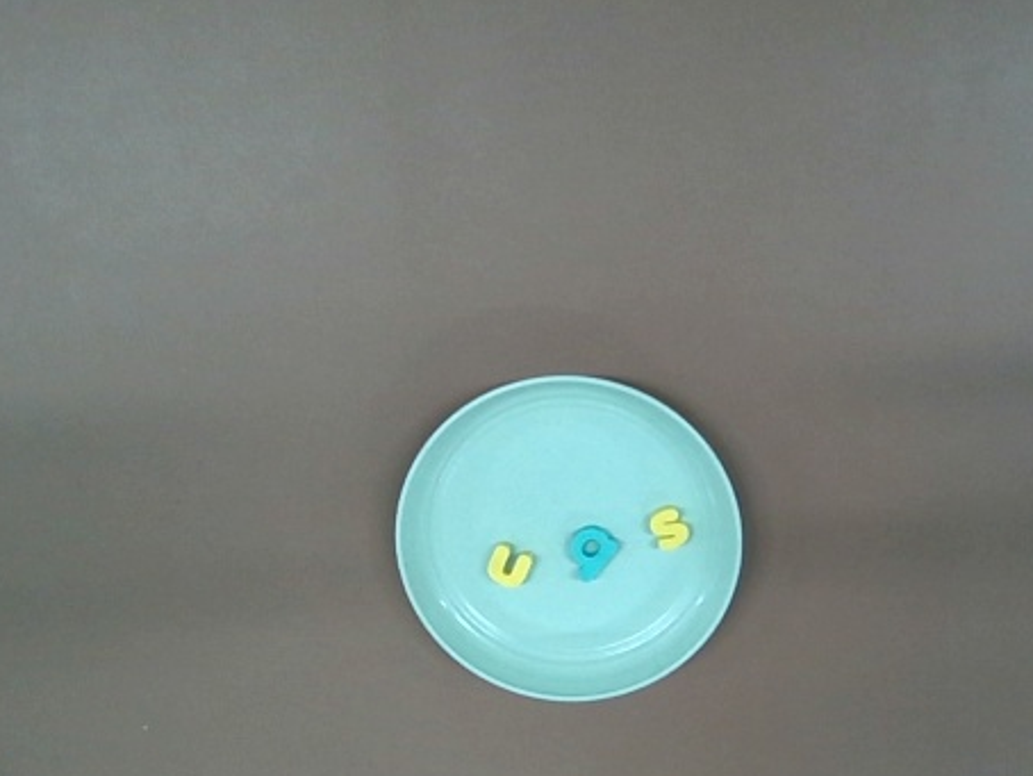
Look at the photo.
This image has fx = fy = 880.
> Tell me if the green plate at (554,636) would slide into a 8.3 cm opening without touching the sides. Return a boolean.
False
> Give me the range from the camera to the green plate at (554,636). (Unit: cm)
54.7 cm
